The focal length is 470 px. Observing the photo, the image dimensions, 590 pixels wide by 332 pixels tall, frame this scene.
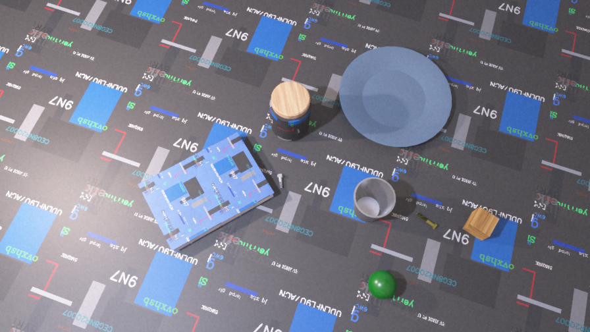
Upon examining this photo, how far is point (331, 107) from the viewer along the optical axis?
3.048 ft

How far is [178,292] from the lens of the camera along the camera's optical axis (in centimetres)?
80.5

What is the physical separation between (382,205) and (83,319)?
542mm

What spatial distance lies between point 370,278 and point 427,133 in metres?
0.299

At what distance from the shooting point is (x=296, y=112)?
80.1 centimetres

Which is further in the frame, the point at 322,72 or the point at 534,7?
the point at 534,7

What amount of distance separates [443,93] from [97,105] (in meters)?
0.675

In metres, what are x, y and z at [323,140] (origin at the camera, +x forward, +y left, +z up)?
(0.905, -0.055, 0.048)

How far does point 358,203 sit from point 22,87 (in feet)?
2.260

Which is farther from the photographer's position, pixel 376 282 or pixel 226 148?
pixel 226 148

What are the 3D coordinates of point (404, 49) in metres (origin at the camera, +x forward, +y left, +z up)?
(0.956, -0.221, 0.235)

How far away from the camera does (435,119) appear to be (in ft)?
2.986

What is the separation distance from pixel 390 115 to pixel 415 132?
0.194 feet

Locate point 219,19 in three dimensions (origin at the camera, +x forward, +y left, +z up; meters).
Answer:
(0.992, 0.158, 0.307)

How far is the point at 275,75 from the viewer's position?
0.950 metres

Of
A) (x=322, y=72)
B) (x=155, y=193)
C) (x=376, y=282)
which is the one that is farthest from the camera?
(x=322, y=72)

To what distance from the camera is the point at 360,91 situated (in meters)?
0.936

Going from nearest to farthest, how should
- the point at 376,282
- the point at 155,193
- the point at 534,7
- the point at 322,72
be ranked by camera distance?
1. the point at 376,282
2. the point at 155,193
3. the point at 322,72
4. the point at 534,7

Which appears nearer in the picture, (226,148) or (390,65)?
(226,148)

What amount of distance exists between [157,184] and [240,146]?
162 mm

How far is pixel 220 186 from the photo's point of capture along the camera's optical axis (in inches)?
33.21

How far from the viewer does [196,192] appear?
0.838 m

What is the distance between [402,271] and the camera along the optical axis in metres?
0.825
